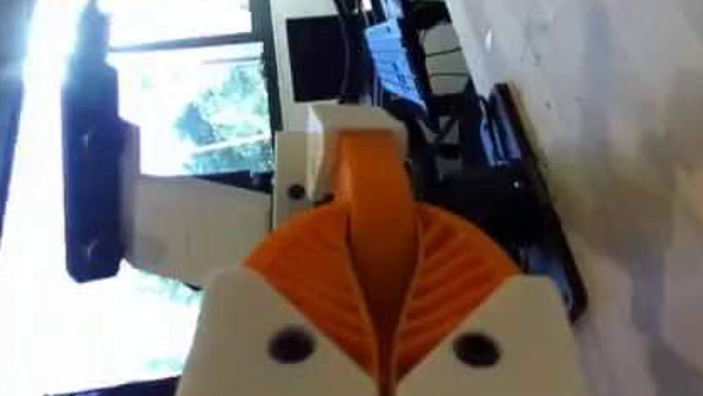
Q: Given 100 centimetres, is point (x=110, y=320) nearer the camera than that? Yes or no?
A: no
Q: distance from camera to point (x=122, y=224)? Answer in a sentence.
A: Its depth is about 34 centimetres.
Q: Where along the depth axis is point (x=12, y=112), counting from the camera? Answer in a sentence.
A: The depth is 204 centimetres.
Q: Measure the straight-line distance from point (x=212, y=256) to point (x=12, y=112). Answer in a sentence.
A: They're about 202 centimetres apart.
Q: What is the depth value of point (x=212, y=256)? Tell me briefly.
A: Close to 34 centimetres.
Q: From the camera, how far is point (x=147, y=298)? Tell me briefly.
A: Somewhere near 190 centimetres.
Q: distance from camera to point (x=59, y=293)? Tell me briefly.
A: About 187 centimetres from the camera.
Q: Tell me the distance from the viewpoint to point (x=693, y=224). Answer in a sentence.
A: I'd estimate 27 centimetres.
